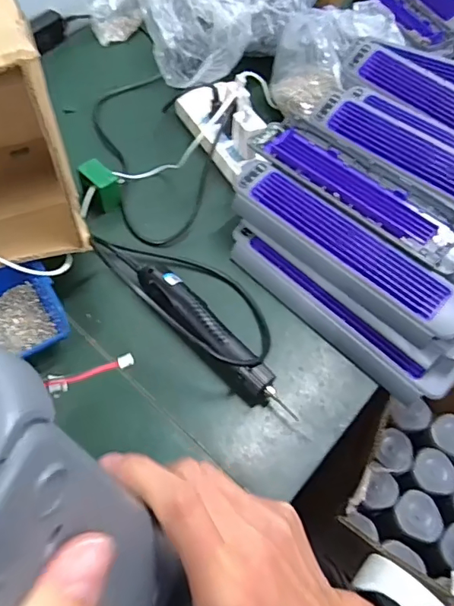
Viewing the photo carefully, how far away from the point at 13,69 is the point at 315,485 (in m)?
0.60

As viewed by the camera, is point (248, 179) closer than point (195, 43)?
Yes

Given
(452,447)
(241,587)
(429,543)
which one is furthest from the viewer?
(452,447)

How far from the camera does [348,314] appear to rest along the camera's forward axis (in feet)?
1.87

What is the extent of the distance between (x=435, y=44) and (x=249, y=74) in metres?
0.45

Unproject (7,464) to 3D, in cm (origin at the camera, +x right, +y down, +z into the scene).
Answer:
(-5.7, 4.1, 12.9)

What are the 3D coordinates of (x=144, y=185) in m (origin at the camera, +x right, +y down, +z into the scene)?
(-0.122, -0.174, 0.697)

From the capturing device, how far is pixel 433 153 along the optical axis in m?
0.61

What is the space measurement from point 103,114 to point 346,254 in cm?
46.0

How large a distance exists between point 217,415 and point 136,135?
457mm

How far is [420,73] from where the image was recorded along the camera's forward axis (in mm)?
716

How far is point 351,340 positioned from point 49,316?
1.151ft

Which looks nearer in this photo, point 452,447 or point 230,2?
point 230,2

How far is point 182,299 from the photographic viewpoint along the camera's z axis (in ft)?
1.84

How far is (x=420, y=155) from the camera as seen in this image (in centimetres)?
61.6

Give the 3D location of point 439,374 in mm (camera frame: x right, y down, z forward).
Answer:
(224, 72, 541)

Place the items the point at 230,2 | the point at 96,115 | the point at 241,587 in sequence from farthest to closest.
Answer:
1. the point at 96,115
2. the point at 230,2
3. the point at 241,587

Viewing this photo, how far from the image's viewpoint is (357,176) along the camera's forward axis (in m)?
0.61

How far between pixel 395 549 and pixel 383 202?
610 mm

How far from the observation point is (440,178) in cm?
59.7

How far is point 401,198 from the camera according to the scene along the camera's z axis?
1.936ft

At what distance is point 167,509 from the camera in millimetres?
221

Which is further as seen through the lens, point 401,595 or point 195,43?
point 195,43
